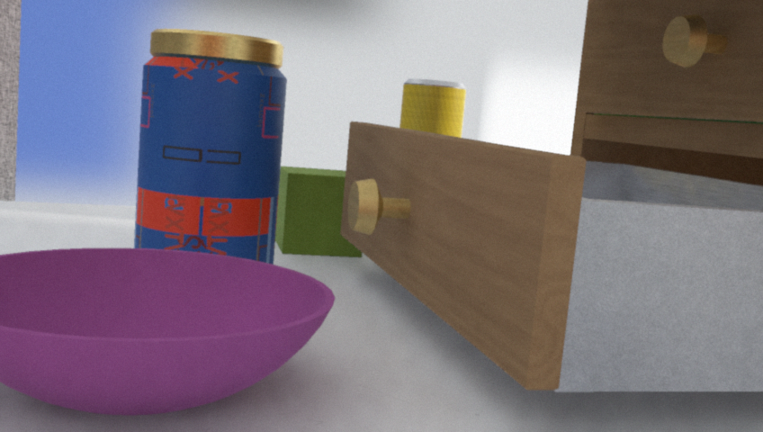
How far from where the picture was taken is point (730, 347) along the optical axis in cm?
29.1

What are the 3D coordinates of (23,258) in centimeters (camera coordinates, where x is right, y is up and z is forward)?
(-14.3, -1.7, 32.7)

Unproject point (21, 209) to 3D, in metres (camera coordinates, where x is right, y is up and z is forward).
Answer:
(-0.294, 0.006, 0.668)

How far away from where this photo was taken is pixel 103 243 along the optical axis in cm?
55.5

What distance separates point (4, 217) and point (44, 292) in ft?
1.089

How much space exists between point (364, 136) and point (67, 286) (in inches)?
8.75

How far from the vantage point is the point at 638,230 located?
0.901 feet

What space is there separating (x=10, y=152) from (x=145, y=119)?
5245 millimetres

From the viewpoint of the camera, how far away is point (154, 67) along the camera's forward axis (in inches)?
17.28

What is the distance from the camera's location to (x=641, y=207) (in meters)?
0.273

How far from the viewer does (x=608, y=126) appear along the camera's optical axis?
0.573 meters

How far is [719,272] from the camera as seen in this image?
285mm

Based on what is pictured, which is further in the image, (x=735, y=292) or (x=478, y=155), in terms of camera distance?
(x=478, y=155)

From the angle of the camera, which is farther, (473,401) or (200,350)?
(473,401)

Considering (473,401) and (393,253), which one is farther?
(393,253)

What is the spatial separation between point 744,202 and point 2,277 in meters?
0.389

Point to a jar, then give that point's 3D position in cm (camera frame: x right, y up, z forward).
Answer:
[210, 144], at (-9.0, 3.8, 43.4)

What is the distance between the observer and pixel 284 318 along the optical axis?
0.326m
